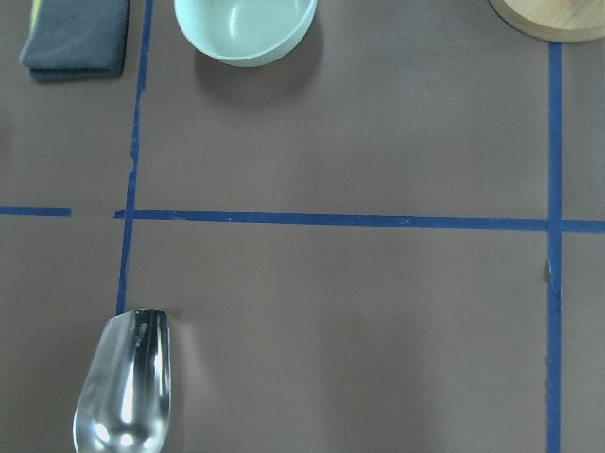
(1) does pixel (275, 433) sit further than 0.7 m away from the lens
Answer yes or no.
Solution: no
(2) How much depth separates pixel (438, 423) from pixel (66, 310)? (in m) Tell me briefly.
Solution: Roughly 0.097 m.
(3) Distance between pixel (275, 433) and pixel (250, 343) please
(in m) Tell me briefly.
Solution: About 0.084 m.
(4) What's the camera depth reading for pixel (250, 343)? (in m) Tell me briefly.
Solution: About 0.415 m from the camera.
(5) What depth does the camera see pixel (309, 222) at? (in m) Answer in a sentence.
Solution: Pixel (309, 222) sits about 0.412 m away.
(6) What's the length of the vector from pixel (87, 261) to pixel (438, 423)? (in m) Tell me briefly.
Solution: About 0.380 m, straight-line.
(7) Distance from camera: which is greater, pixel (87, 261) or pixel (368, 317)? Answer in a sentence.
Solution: I'd go with pixel (87, 261).
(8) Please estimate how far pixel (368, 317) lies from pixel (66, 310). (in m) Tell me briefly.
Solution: Just about 0.320 m.
